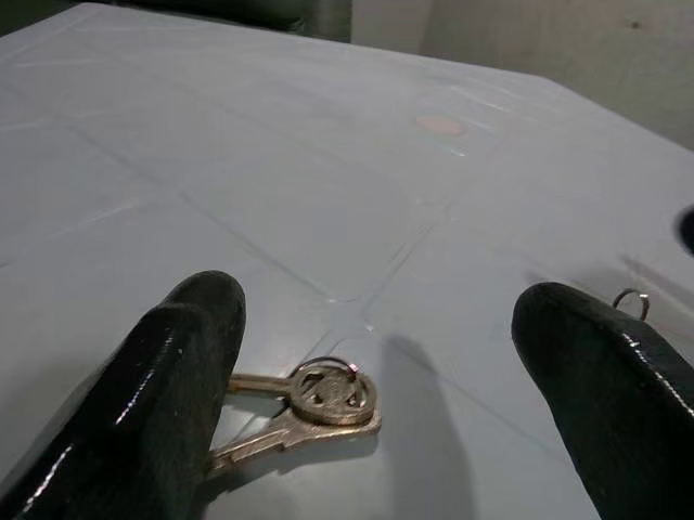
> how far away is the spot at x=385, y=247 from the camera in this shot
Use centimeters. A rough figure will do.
21 centimeters.
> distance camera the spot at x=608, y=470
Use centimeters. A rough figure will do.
7 centimeters.
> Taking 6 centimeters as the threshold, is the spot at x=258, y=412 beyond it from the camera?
Yes.
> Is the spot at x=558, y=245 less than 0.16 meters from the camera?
No.
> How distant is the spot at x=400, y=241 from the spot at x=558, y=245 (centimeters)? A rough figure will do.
10 centimeters.
